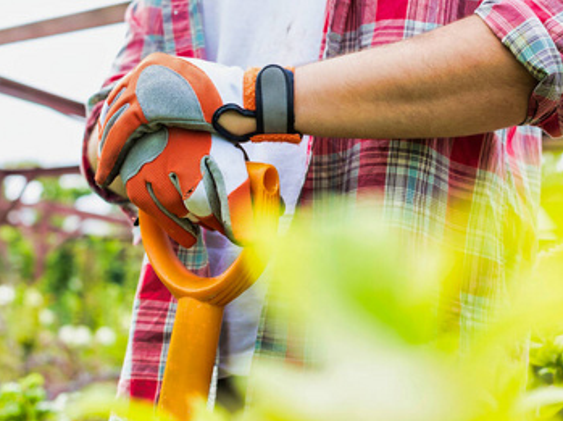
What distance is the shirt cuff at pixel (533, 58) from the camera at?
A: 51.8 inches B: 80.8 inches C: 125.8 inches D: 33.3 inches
D: 33.3 inches

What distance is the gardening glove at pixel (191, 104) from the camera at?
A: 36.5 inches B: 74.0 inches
A: 36.5 inches

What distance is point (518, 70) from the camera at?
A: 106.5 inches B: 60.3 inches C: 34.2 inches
C: 34.2 inches

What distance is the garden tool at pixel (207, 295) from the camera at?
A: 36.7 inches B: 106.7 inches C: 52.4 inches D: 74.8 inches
A: 36.7 inches

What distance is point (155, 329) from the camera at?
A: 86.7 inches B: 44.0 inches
B: 44.0 inches

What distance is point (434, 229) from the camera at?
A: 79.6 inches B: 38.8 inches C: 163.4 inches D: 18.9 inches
B: 38.8 inches

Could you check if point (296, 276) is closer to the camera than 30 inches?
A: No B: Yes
B: Yes

